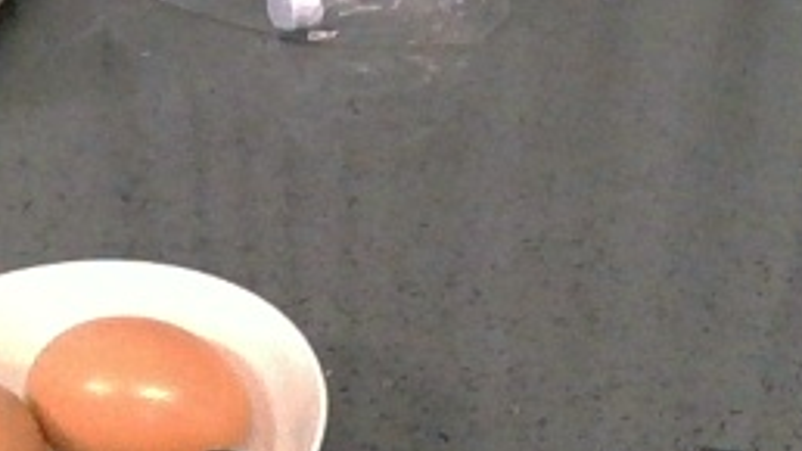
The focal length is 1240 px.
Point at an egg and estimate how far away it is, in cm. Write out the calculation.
Location: (129, 393)
Edges: (26, 390), (246, 397)
Span in pixels = √((246 - 26)² + (397 - 390)²) = 220 px
True span ≈ 5.5 cm
Depth = focal length · true span / span in pixels = 1240 · 5.5 / 220 = 31.0 cm
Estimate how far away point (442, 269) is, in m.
0.417
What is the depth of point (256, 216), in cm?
44.5
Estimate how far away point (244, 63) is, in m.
0.557
